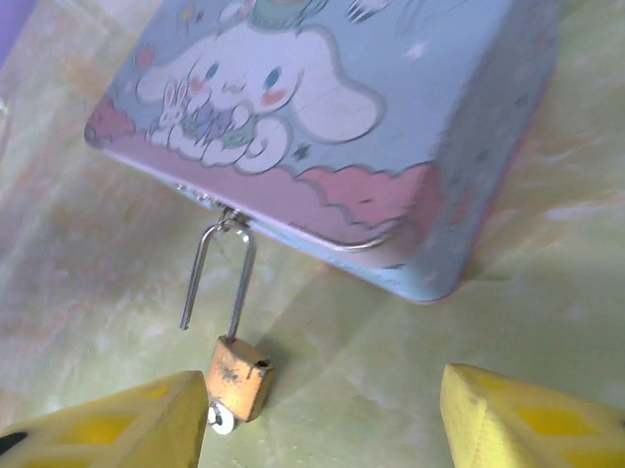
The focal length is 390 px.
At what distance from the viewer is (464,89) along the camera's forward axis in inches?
3.67

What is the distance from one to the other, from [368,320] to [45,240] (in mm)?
293

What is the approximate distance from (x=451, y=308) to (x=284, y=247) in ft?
0.29

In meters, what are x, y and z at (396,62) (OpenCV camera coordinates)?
(0.023, -0.048, 0.107)

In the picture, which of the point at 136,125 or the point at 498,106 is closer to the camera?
the point at 498,106

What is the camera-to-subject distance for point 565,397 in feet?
0.23

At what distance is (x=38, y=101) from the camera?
449mm

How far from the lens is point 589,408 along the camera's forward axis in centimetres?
6.7

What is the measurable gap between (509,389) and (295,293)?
0.12 meters

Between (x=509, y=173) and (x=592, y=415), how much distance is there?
0.11 m

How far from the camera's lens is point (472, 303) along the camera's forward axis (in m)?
0.14

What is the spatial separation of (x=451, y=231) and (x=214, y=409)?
0.436 feet

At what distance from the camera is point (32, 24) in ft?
1.89

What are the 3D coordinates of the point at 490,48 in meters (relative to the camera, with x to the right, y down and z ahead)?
(0.044, -0.046, 0.095)

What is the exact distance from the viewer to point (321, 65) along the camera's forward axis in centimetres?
12.2

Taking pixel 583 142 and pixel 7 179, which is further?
pixel 7 179

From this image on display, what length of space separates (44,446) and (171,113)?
0.413 ft

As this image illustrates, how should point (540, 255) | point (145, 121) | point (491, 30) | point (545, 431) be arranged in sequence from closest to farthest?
point (545, 431) < point (491, 30) < point (540, 255) < point (145, 121)

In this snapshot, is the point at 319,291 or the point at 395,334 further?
the point at 319,291

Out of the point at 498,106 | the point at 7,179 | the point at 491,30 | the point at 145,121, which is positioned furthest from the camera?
the point at 7,179

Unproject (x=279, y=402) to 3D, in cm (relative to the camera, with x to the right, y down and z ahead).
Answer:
(-1.4, 7.4, 16.8)

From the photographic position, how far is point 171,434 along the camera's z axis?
0.07 meters

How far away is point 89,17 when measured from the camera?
1.539ft
